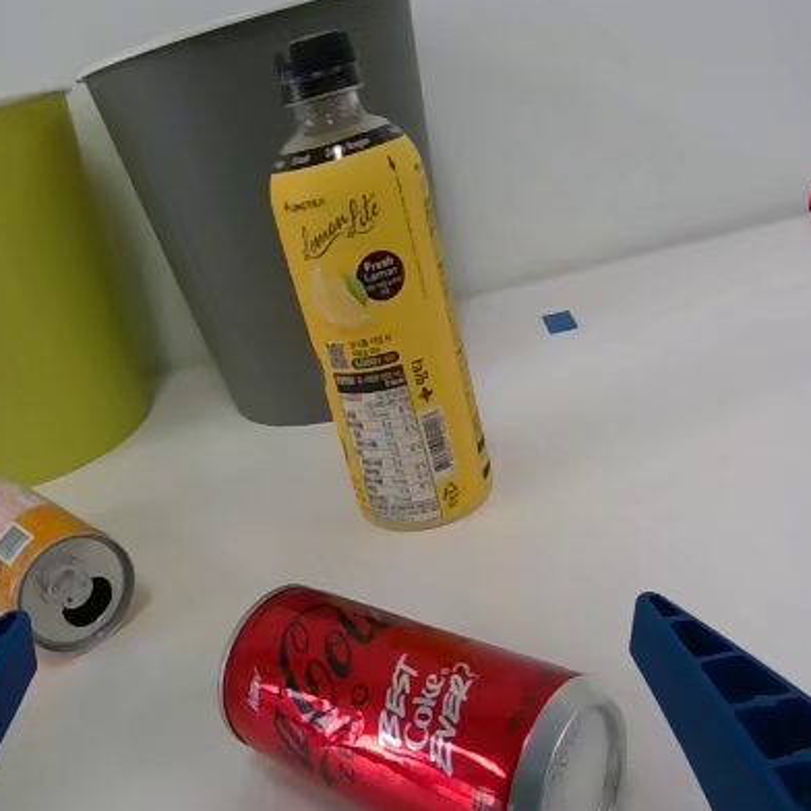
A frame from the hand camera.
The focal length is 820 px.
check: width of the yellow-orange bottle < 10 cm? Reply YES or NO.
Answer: YES
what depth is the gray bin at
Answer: 42.6 cm
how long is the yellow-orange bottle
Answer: 20.5 cm
